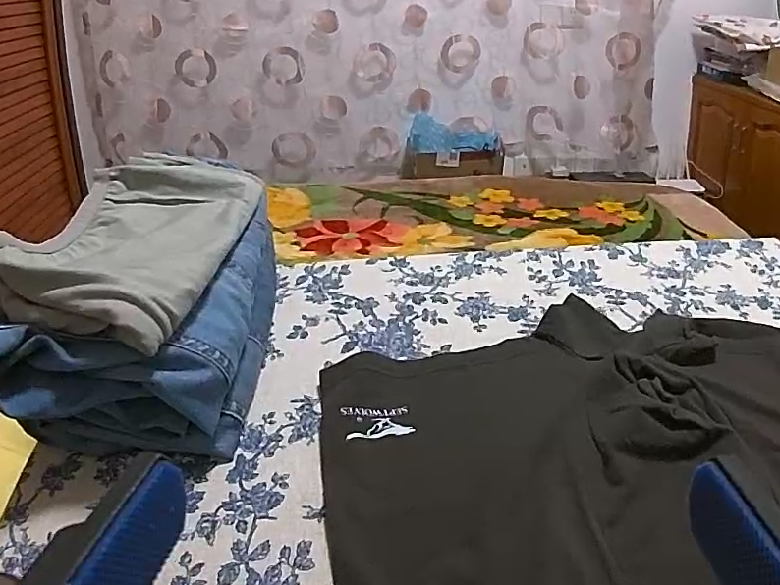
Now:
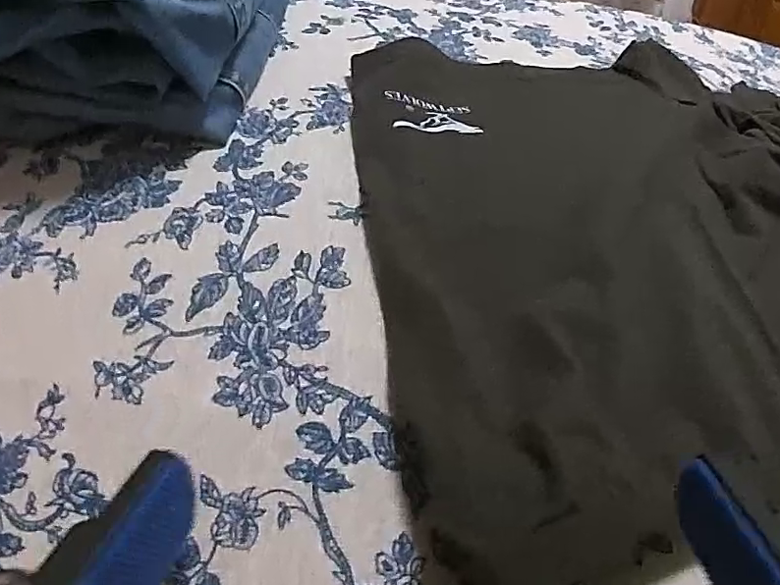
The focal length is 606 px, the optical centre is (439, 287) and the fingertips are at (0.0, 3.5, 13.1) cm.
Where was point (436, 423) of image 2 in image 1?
out of view
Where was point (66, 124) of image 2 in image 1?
[118, 446]
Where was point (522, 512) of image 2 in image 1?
out of view
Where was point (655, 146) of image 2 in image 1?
[553, 414]
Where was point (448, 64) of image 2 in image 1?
[393, 368]
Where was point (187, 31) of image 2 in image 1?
[192, 395]
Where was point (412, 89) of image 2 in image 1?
[362, 401]
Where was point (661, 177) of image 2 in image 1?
[554, 441]
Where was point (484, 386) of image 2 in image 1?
out of view
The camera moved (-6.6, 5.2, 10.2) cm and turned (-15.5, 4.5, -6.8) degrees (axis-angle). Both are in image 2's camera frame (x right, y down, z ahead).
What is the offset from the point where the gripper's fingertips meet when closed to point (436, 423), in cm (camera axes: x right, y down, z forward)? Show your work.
Match in image 1: out of view, so can't triangulate
Depth ≈ 13.8 cm
Right of the camera = (x - centre x) * depth / focal length = (436 - 439) * 13.8 / 606 = -0.1 cm
Down from the camera = (y - centre y) * depth / focal length = (423 - 287) * 13.8 / 606 = 3.1 cm
Offset = (right, down, depth) - fingertips = (-0.1, 3.1, 13.8) - (0.0, 3.5, 13.1) = (-0.1, -0.4, 0.7) cm
Between the fingers? maybe
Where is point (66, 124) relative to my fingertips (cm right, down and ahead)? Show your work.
Match in image 1: (118, 446)
Lens distortion: too large to triangulate
Depth ≈ 20.6 cm
Right of the camera ≈ -15.2 cm
Down from the camera ≈ -6.6 cm
Offset = (right, down, depth) - fingertips = (-15.2, -6.6, 20.6) - (0.0, 3.5, 13.1) = (-15.2, -10.1, 7.5) cm
Between the fingers? no
